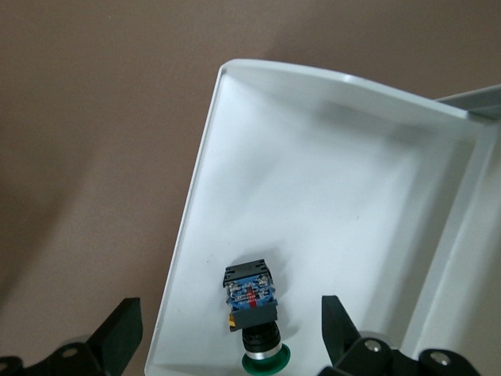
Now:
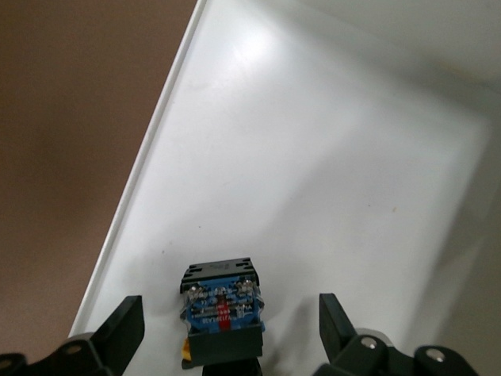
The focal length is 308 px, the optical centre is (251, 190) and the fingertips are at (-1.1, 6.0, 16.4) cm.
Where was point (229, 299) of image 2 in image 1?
[254, 289]
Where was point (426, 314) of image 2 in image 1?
[384, 282]
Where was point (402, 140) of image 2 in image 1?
[359, 170]
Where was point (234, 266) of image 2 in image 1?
[254, 268]
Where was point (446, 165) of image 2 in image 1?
[392, 182]
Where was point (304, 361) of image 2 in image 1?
[306, 319]
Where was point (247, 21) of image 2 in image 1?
[246, 105]
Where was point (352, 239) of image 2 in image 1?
[330, 240]
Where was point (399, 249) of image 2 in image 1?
[363, 242]
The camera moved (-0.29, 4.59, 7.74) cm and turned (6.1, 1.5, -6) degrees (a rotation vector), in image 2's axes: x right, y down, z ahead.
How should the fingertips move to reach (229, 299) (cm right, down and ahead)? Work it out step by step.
In image 1: (254, 289)
Lens distortion: small
Corrected for the turn = (254, 289) rotated by (-6.1, -1.5, 6) degrees = (233, 326)
Parallax in y = 326 − 299 = 27 px
Pixels from centre = 326 − 190 = 136 px
Depth = (focal length × move down − pixels from centre × move ahead) / parallax = (308 × 4.59 − 136 × 7.74) / 27 = (1413.72 − 1052.64) / 27 = 361.08 / 27 = 13.4 cm
Right of the camera = (x − centre x) × depth / focal length = (229 − 251) × 13.4 / 308 = -1.0 cm
Down from the camera = (y − centre y) × depth / focal length = (299 − 190) × 13.4 / 308 = 4.7 cm
From the fingertips = (right, down, depth) − fingertips = (-1.0, 4.7, 13.4) − (-1.1, 6.0, 16.4) = (0.1, -1.3, -3.0) cm
Between the fingers? maybe
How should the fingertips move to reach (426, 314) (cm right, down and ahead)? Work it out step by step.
In image 1: (384, 282)
Lens distortion: small
Corrected for the turn = (384, 282) rotated by (-6.1, -1.5, 6) degrees = (367, 331)
Parallax in x = 367 − 426 = -59 px
Pixels from centre = 367 − 251 = 116 px
Depth = (focal length × move right − pixels from centre × move ahead) / parallax = (308 × (-0.29) − 116 × 7.74) / (-59) = (-89.32 − 897.84) / (-59) = -987.16 / (-59) = 16.7 cm
Right of the camera = (x − centre x) × depth / focal length = (426 − 251) × 16.7 / 308 = 9.5 cm
Down from the camera = (y − centre y) × depth / focal length = (314 − 190) × 16.7 / 308 = 6.7 cm
From the fingertips = (right, down, depth) − fingertips = (9.5, 6.7, 16.7) − (-1.1, 6.0, 16.4) = (10.6, 0.7, 0.3) cm
Between the fingers? no
